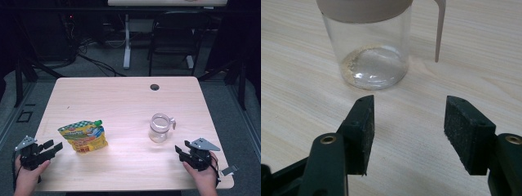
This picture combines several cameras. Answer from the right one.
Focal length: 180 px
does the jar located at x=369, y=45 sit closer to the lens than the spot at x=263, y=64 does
yes
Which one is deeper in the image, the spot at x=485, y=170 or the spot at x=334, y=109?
the spot at x=334, y=109
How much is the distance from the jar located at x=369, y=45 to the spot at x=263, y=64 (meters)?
0.158 metres
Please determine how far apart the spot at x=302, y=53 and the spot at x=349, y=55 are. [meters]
0.110 metres
